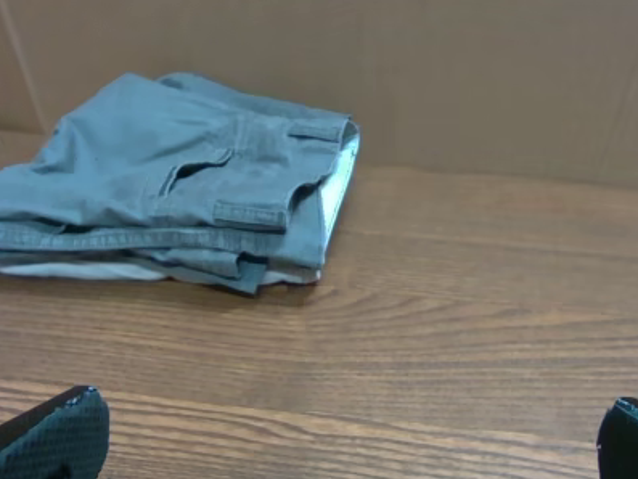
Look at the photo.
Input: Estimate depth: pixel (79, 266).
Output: About 39.7cm from the camera.
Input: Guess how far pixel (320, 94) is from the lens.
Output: About 57.9cm from the camera.
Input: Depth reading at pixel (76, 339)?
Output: The depth is 36.0cm.
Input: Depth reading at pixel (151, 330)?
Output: Around 36.7cm.
